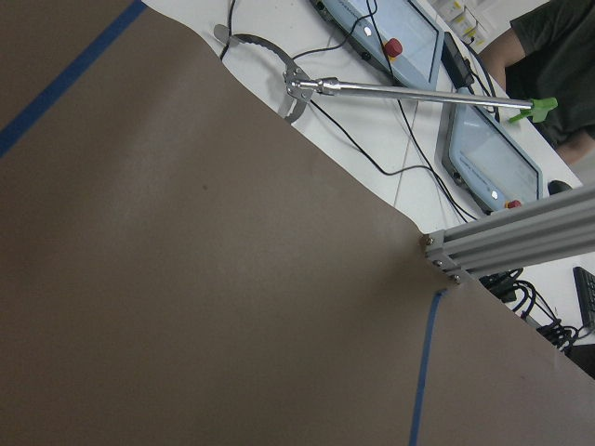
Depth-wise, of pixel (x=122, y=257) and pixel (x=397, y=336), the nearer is pixel (x=122, y=257).
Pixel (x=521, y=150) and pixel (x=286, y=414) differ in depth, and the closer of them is pixel (x=286, y=414).
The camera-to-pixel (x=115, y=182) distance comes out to 11.6 in.
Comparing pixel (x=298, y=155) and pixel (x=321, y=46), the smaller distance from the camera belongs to pixel (x=298, y=155).
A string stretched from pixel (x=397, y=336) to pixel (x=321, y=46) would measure 18.0 in.
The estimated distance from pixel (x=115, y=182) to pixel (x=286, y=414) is 8.2 in.
